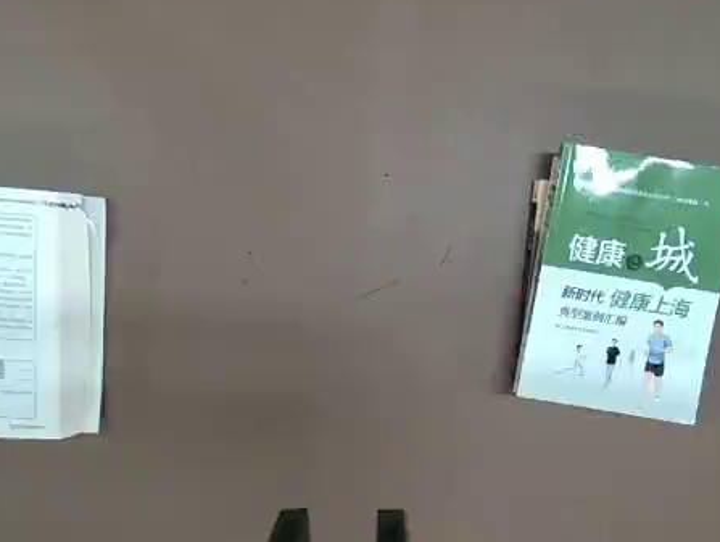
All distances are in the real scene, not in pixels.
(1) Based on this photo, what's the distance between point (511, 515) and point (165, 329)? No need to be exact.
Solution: Best guess: 41 centimeters.
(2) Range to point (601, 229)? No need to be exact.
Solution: 58 centimeters or so.
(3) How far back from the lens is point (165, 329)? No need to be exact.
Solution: It's roughly 63 centimeters from the lens.
